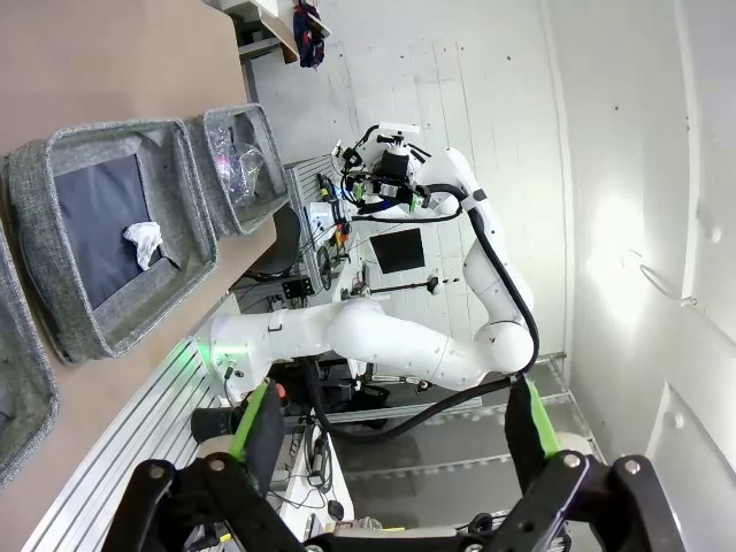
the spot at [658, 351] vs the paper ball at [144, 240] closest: The paper ball at [144, 240]
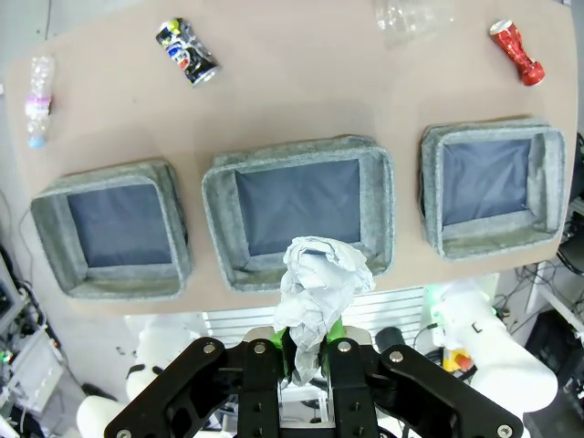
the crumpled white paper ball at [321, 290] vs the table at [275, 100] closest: The crumpled white paper ball
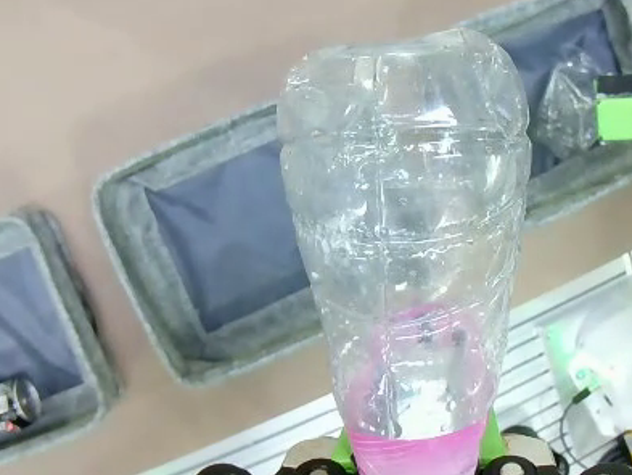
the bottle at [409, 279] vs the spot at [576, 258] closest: The bottle at [409, 279]
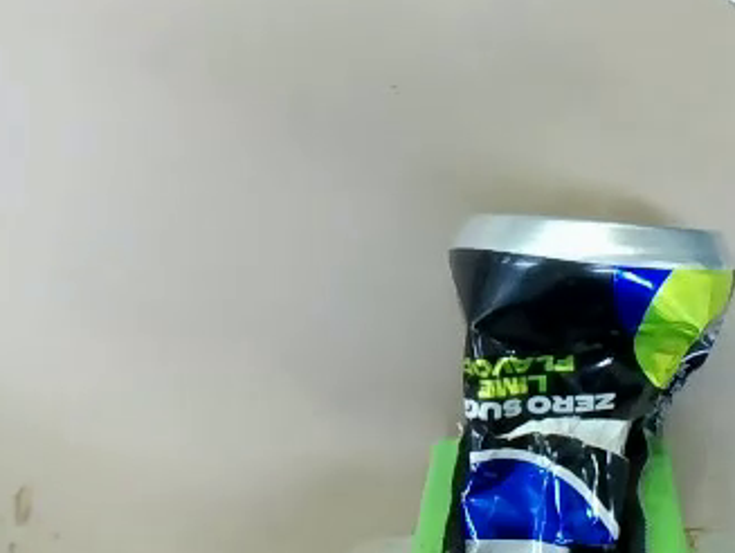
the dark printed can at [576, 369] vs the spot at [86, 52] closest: The dark printed can at [576, 369]
